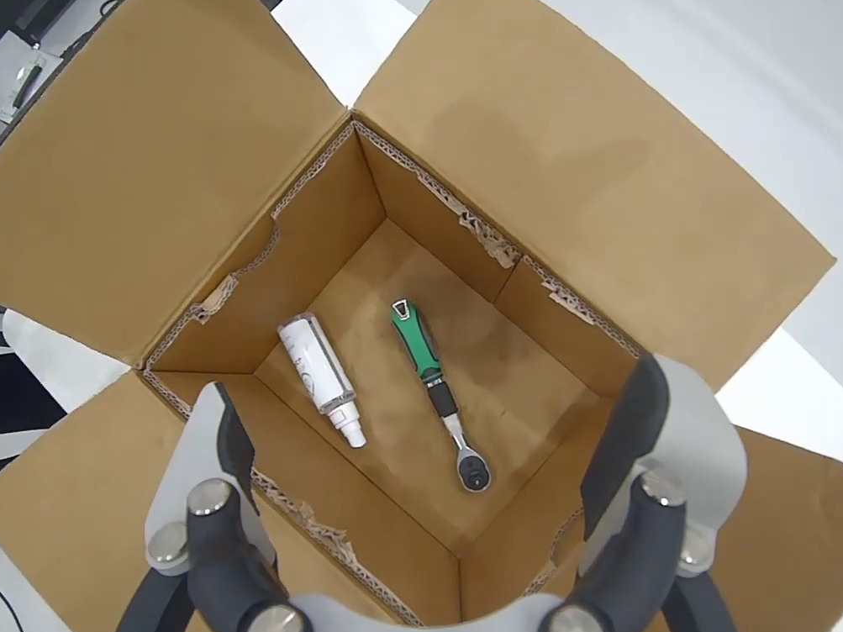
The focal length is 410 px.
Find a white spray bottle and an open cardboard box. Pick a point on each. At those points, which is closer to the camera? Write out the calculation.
White spray bottle: at (318, 381), depth ≈ 38.0 cm
Open cardboard box: at (592, 175), depth ≈ 25.2 cm
Compare the depths: 25.2 < 38.0
Answer: open cardboard box
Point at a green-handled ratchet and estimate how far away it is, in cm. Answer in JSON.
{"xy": [435, 394], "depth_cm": 39.8}
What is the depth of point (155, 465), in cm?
25.6
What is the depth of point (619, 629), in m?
0.061
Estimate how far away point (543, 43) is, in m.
0.245
